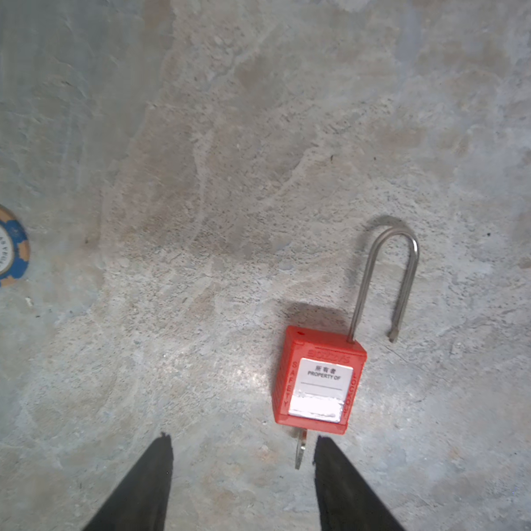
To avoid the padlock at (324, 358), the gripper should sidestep left.
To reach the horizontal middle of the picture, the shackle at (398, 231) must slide left.
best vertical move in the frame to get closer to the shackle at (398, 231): up
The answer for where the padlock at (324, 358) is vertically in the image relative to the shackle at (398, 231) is down.
